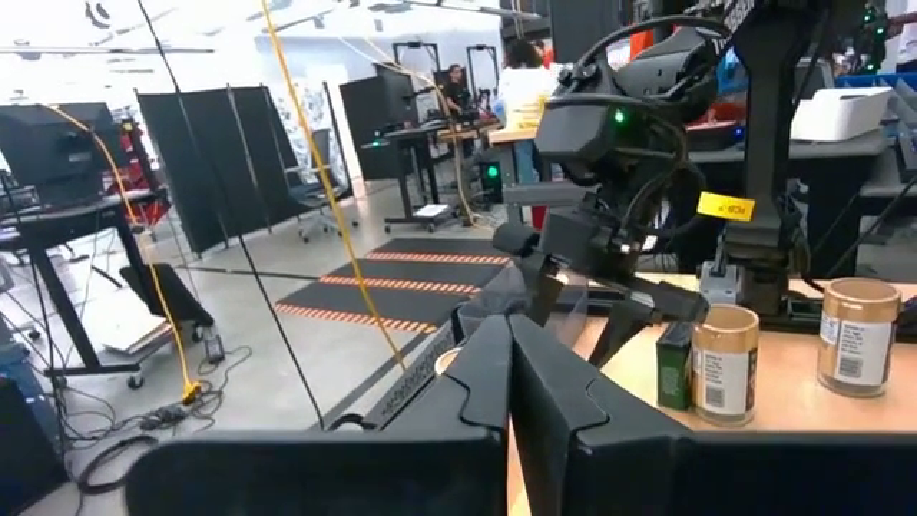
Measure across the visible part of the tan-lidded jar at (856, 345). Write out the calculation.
True size ≈ 12.1 cm
Edges: (850, 394), (865, 278)
Size in the image = √((865 - 850)² + (394 - 278)²) = 117 px
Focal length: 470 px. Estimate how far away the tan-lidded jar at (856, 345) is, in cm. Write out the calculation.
Depth = focal length × true size / size in the image = 470 × 12.1 / 117 = 48.6 cm
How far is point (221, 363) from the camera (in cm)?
264.9
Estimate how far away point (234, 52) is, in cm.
546.4
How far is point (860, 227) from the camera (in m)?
0.961
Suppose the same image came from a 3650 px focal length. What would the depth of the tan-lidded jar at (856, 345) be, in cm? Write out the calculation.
Depth = focal length × true size / size in the image = 3650 × 12.1 / 117 = 377.5 cm
